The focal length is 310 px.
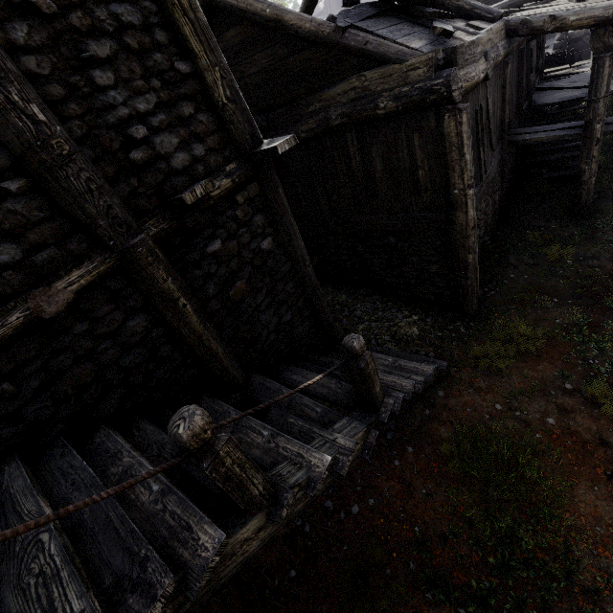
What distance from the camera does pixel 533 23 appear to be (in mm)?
7684

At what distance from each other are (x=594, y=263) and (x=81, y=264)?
10.8 meters

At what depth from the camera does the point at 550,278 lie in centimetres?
795

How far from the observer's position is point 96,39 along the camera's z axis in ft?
10.2

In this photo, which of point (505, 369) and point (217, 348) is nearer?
point (217, 348)

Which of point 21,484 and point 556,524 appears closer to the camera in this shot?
point 21,484

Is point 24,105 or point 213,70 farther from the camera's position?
point 213,70

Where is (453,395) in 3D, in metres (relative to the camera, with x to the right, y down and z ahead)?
(3.00, 1.81, 6.26)

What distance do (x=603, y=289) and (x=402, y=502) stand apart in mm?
6837

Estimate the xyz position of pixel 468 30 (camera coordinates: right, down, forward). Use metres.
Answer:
(3.64, -6.20, 6.88)

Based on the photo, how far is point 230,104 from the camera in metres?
4.22

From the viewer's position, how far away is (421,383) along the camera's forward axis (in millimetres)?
5531

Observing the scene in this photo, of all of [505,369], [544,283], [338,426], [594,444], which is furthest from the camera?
[544,283]

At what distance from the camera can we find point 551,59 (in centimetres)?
1700

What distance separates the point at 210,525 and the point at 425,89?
7.02 meters

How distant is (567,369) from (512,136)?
7.59 metres

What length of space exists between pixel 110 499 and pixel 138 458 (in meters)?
0.54

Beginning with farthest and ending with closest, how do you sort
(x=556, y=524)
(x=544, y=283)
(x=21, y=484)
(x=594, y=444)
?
(x=544, y=283) > (x=594, y=444) > (x=556, y=524) > (x=21, y=484)

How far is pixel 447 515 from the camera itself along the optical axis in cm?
483

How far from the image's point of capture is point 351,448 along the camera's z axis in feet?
11.1

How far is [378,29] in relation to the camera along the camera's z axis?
230 inches

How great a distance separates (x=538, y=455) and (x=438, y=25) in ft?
26.7

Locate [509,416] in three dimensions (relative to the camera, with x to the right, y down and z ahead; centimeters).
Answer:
(376, 204, 569)
